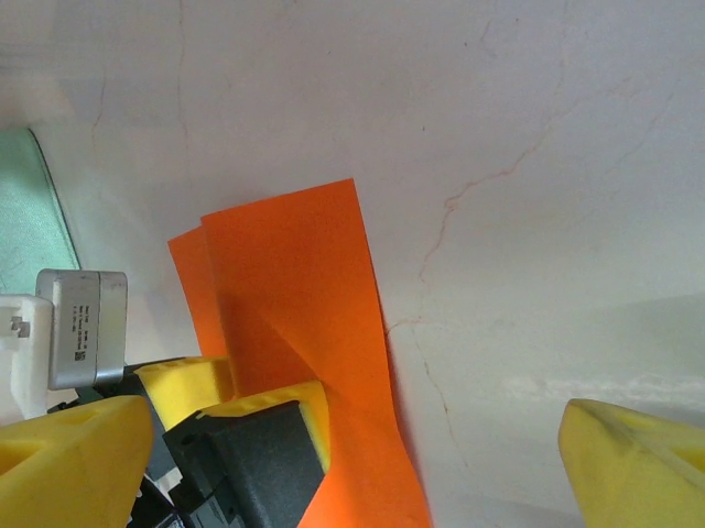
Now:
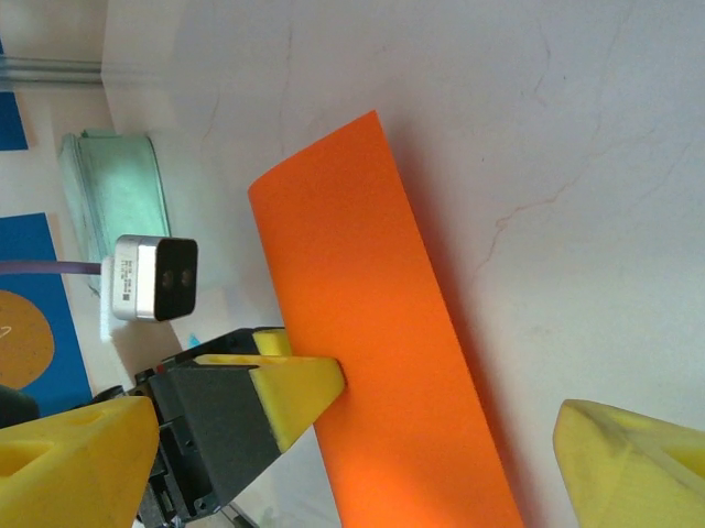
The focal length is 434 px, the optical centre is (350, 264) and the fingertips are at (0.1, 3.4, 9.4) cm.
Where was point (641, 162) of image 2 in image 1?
[615, 118]
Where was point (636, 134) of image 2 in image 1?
[607, 85]
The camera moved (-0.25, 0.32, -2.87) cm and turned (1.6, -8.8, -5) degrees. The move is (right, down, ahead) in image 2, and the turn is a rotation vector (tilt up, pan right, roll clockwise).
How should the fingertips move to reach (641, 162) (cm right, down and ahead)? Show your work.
Match in image 1: (615, 118)
Lens distortion: small
With the camera's turn undone = (615, 118) rotated by (-1.6, 8.8, 5) degrees = (727, 144)
Disparity in x = 727 - 641 = 86 px
Pixels from centre = 727 - 350 = 377 px
Depth = (focal length * move right - pixels from centre * move ahead) / disparity = (434 * (-0.25) - 377 * (-2.87)) / 86 = (-108.5 - (-1081.99)) / 86 = 973.49 / 86 = 11.3 cm
Right of the camera = (x - centre x) * depth / focal length = (641 - 350) * 11.3 / 434 = 7.6 cm
Down from the camera = (y - centre y) * depth / focal length = (162 - 264) * 11.3 / 434 = -2.7 cm
Offset = (right, down, depth) - fingertips = (7.6, -2.7, 11.3) - (0.1, 3.4, 9.4) = (7.5, -6.1, 1.9) cm
Would closing now pinch that exact spot? no
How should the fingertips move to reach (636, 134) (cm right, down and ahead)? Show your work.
Match in image 1: (607, 85)
Lens distortion: small
With the camera's turn undone = (607, 85) rotated by (-1.6, 8.8, 5) degrees = (720, 108)
Disparity in x = 720 - 636 = 84 px
Pixels from centre = 720 - 350 = 370 px
Depth = (focal length * move right - pixels from centre * move ahead) / disparity = (434 * (-0.25) - 370 * (-2.87)) / 84 = (-108.5 - (-1061.9)) / 84 = 953.4 / 84 = 11.3 cm
Right of the camera = (x - centre x) * depth / focal length = (636 - 350) * 11.3 / 434 = 7.4 cm
Down from the camera = (y - centre y) * depth / focal length = (134 - 264) * 11.3 / 434 = -3.4 cm
Offset = (right, down, depth) - fingertips = (7.4, -3.4, 11.3) - (0.1, 3.4, 9.4) = (7.3, -6.8, 1.9) cm
Would closing now pinch that exact spot? no
